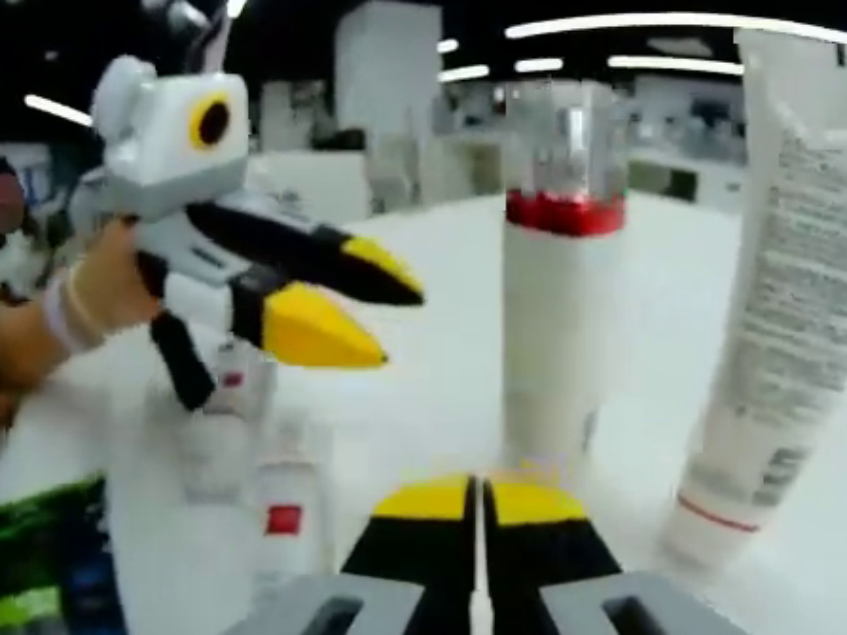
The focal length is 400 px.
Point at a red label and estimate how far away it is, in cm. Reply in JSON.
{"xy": [576, 217], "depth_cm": 12.3}
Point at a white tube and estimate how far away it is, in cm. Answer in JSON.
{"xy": [817, 258], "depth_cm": 7.6}
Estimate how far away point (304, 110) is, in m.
4.078
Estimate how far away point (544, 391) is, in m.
0.150
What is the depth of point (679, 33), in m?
3.652
